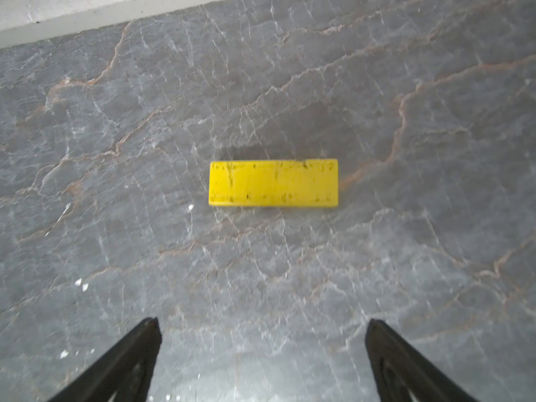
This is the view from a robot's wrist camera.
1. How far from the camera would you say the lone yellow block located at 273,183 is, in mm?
156 millimetres.
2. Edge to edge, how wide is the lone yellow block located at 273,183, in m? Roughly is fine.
About 0.03 metres, judging by the image.
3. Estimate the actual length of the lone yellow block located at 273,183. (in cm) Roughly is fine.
Best guess, 9 centimetres.
